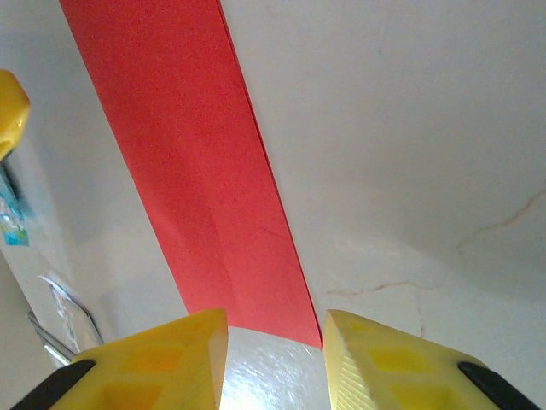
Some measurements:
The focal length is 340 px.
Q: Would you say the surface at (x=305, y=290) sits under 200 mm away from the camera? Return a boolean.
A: true
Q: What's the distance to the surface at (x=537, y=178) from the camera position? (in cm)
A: about 7.8 cm
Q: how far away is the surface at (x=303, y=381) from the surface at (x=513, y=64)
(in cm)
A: about 15.6 cm
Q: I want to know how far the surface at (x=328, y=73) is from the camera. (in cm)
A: about 9.9 cm
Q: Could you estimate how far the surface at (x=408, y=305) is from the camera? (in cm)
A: about 11.3 cm
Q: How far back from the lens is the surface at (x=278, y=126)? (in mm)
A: about 117 mm
